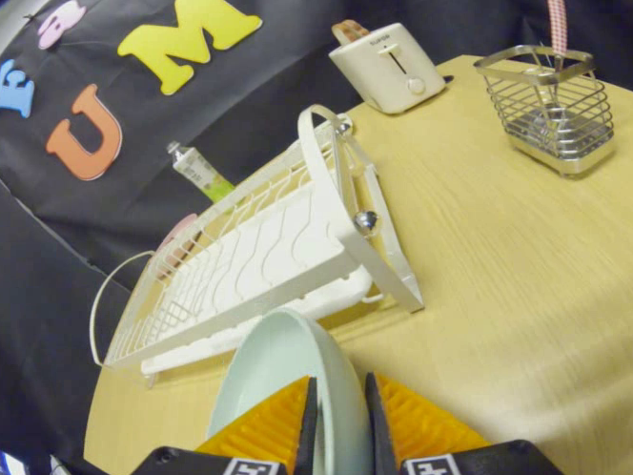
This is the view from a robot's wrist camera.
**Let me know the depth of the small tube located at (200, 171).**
57.8 centimeters.

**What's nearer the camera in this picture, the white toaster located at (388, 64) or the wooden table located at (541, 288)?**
The wooden table.

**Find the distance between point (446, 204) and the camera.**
26.0 centimeters.

